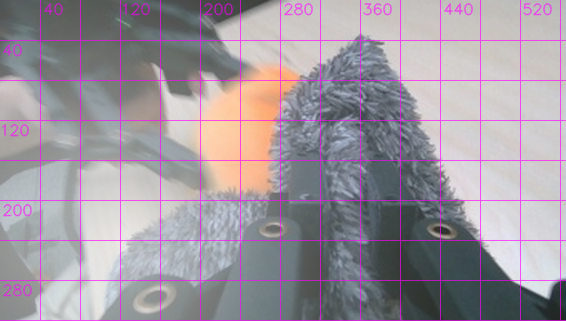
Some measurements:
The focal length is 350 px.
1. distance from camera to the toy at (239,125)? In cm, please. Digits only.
14.1
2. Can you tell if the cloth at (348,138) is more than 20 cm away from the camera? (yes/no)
no
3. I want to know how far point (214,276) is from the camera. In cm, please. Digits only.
6.9
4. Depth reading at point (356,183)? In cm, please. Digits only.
8.8
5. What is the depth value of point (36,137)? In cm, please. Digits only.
29.8
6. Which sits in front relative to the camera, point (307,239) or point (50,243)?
point (307,239)
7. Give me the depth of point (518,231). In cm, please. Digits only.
20.5
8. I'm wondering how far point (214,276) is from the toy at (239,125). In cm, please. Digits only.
8.1
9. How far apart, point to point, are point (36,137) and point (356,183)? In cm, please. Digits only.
30.6
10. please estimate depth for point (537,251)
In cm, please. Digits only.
19.4
